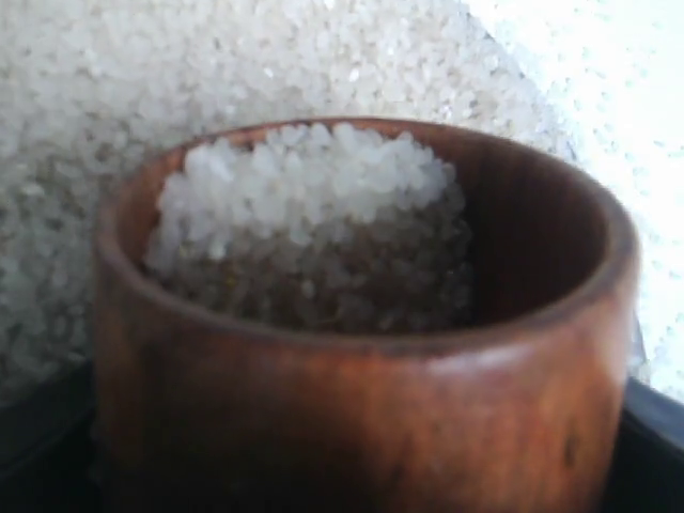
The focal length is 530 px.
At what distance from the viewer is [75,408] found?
0.076m

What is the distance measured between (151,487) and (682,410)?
0.074 metres

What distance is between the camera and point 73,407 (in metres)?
0.076

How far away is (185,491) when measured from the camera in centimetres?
6.2

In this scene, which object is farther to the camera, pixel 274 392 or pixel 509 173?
pixel 509 173

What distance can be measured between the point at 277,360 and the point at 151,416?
0.020 metres

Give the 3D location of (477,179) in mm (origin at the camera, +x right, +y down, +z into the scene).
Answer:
(28, -11, 107)

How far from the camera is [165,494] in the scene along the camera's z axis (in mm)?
64

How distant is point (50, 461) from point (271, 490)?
33 mm

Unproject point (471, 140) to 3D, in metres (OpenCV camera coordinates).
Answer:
(0.026, -0.019, 0.106)

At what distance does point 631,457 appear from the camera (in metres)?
0.075

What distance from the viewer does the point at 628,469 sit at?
2.99 inches

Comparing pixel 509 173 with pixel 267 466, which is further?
pixel 509 173

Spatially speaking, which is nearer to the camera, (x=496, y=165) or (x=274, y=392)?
(x=274, y=392)

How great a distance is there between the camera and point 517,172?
99 millimetres

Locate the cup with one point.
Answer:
(353, 406)

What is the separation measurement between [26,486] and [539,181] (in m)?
0.091

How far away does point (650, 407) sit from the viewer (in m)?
0.077
